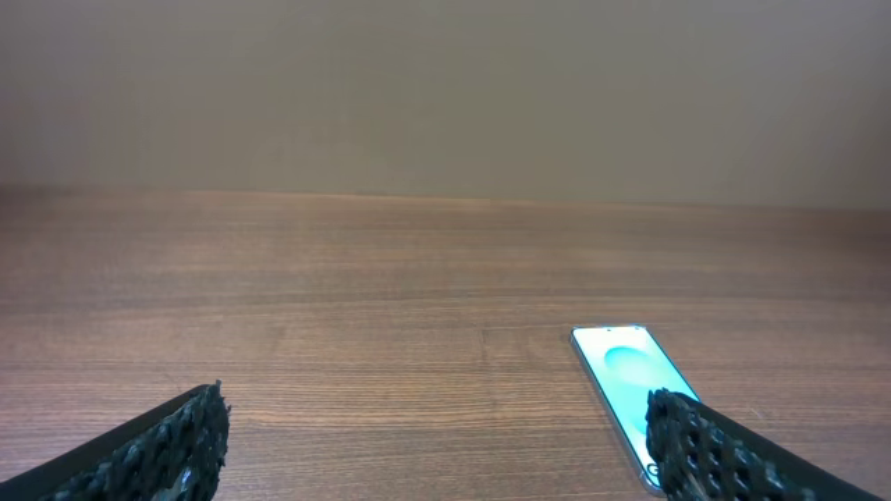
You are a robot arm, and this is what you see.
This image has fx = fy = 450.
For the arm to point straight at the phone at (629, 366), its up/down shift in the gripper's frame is 16 cm down.
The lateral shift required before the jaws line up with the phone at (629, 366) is 14 cm to the right.
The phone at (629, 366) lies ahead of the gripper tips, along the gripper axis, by 20 cm.
